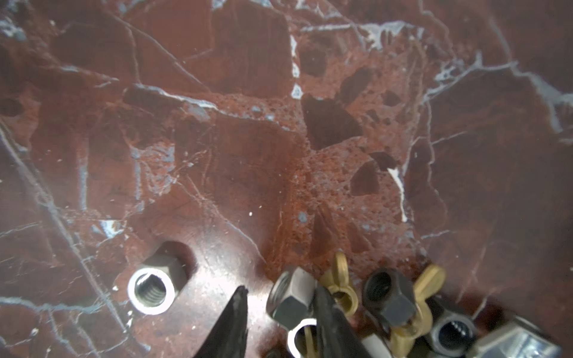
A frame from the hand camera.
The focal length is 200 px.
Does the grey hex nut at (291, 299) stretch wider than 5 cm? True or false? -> False
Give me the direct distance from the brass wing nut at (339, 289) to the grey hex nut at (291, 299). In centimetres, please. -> Around 2.6 cm
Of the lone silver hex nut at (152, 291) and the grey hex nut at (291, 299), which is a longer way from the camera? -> The lone silver hex nut
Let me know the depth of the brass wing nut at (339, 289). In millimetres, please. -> Around 97 mm
